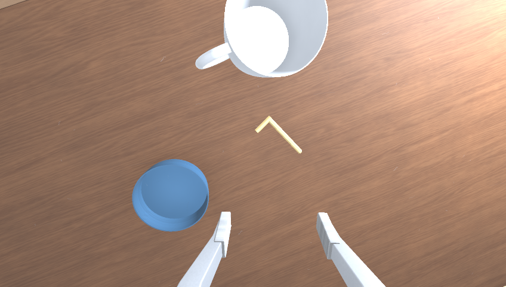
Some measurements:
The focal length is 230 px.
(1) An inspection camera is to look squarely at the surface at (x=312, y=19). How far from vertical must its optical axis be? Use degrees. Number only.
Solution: 89
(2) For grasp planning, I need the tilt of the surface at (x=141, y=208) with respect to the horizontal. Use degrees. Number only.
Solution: 87
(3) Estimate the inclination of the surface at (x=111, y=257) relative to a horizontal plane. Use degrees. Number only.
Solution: 0
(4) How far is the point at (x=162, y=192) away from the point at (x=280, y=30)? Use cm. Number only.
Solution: 28.3
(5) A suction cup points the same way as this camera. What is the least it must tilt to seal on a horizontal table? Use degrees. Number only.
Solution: 17
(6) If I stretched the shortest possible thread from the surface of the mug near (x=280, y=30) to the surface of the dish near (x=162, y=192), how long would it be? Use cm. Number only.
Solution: 12.9
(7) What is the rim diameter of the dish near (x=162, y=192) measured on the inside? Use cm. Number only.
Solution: 9.8
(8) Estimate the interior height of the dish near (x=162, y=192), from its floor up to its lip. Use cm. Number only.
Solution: 2.7
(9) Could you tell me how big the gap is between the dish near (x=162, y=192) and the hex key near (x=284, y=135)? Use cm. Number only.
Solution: 10.0
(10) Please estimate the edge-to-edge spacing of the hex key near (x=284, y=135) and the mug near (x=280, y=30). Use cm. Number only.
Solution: 5.7
